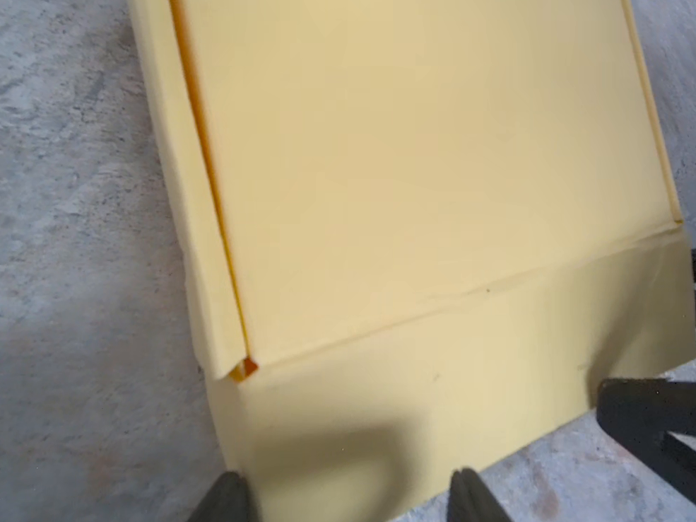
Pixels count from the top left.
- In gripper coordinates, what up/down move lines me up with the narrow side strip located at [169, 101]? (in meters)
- Up by 0.067 m.
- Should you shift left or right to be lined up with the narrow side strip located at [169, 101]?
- Left.
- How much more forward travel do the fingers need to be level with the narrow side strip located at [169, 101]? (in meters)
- 0.028 m.
